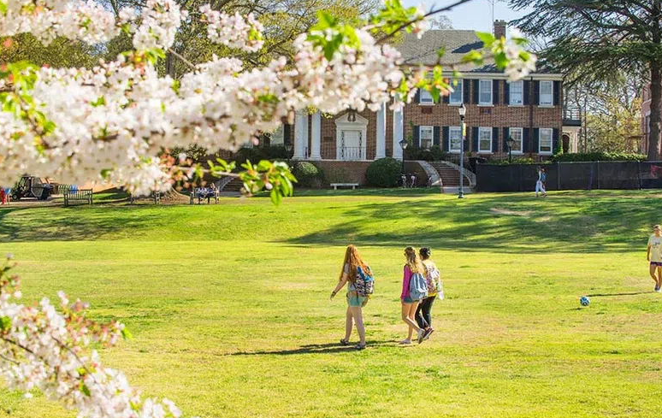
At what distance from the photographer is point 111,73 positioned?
5.25 meters

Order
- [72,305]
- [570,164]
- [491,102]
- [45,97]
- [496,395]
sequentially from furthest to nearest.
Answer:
[491,102]
[570,164]
[496,395]
[72,305]
[45,97]

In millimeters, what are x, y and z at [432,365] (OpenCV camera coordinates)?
(1498, 2313, 14380)

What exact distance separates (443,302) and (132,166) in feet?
53.4

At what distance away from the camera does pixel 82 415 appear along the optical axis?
503 centimetres

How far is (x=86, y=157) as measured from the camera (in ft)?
13.8

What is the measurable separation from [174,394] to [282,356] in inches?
110

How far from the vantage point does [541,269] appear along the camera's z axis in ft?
84.5

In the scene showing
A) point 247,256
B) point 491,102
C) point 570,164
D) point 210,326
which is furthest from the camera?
point 491,102

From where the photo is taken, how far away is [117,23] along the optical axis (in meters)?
6.37

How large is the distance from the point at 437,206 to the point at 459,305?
23.0 meters

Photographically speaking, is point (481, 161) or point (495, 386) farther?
point (481, 161)

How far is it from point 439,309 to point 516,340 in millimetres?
3520

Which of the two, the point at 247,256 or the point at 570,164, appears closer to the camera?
the point at 247,256

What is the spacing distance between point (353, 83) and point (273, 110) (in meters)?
0.40

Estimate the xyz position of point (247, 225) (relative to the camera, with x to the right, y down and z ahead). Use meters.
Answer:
(-3.39, 0.66, 39.60)

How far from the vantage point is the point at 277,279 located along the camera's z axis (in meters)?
24.1

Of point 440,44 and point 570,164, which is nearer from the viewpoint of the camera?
point 570,164

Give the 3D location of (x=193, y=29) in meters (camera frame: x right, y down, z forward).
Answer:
(-5.66, -7.40, 40.16)

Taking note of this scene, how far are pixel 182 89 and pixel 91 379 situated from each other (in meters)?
1.57

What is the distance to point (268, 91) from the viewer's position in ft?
14.3

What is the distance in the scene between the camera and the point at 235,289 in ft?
73.3

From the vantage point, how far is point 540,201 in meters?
43.9
